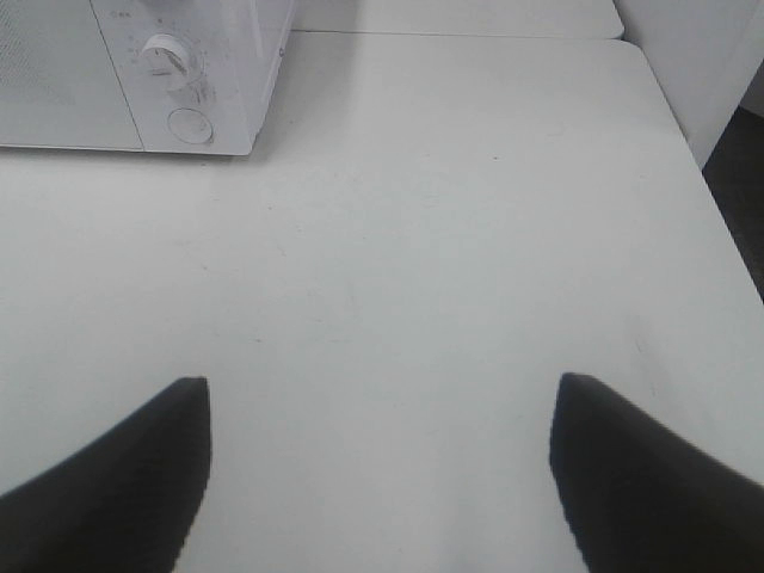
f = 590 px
the round button located at x=189, y=125_width = 36 millimetres
the round button located at x=189, y=125 depth from viewpoint = 498 millimetres
